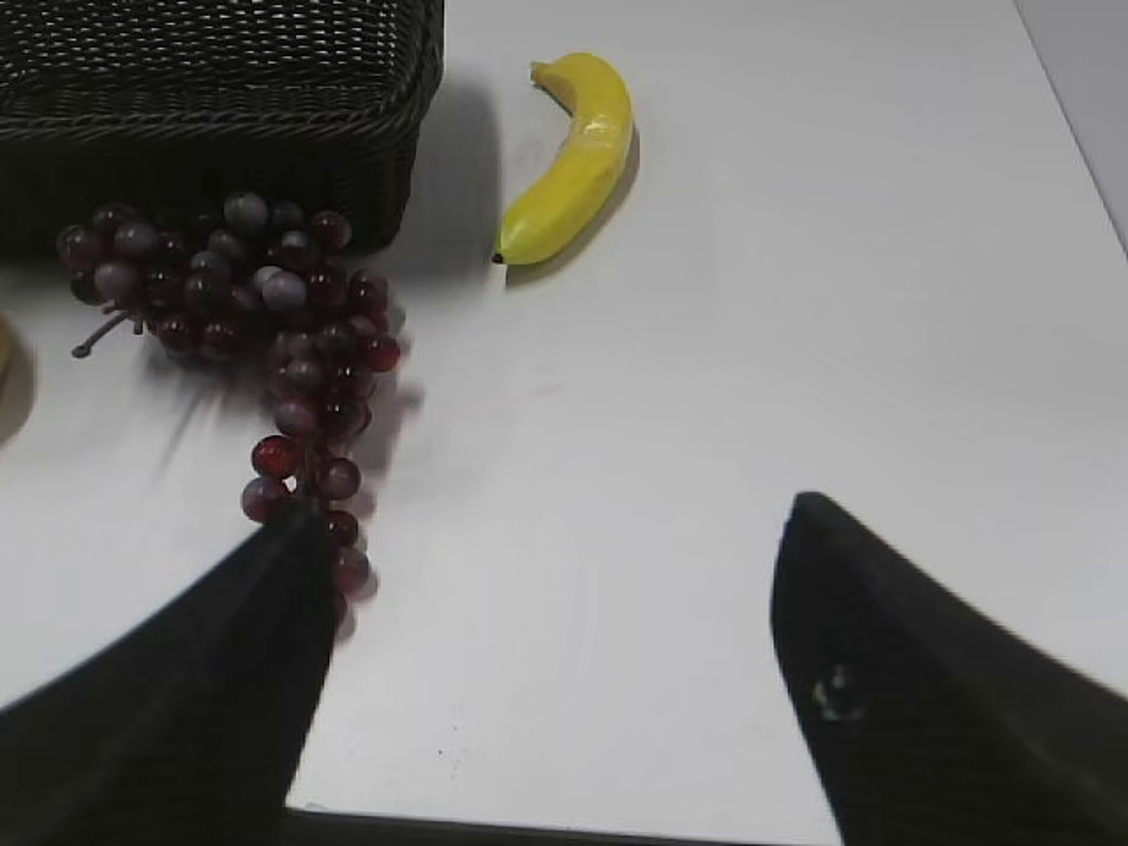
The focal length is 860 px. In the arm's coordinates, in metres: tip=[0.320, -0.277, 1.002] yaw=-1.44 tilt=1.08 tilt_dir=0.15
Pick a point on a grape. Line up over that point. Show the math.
Grape: pixel (267, 337)
Where the gripper would land: below the picture
Error right in the picture ≈ -0.126 m
Error up in the picture ≈ 0.193 m
Picture right, in the arm's axes = (cos(yaw), sin(yaw)) = (cos(-1.44), sin(-1.44)) = (0.130, -0.991)
Picture up, in the arm's axes = (-sin(yaw), cos(yaw)) = (0.991, 0.130)
Move = error right × picture right + error up × picture up = -0.126 × (0.130, -0.991) + 0.193 × (0.991, 0.130) = (0.175, 0.150) m
Target = tip + move = (0.320, -0.277) + (0.175, 0.150) = (0.495, -0.127) m
Length of the move = √(0.175² + 0.150²) = 0.230 m
Lined up before the move (within 0.02 m)? 0.230 ≥ 0.02, so no
